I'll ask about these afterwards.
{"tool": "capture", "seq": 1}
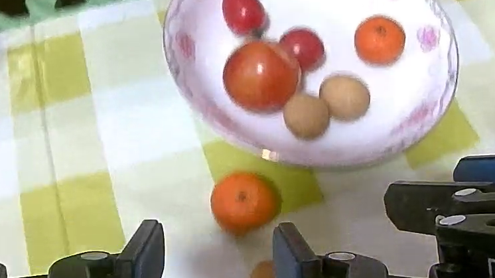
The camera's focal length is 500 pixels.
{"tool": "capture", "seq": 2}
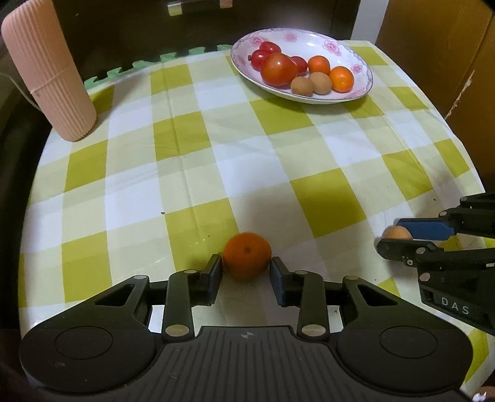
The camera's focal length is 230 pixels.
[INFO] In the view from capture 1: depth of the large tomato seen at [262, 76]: 0.270 m
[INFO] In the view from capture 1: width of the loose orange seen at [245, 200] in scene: 0.035 m
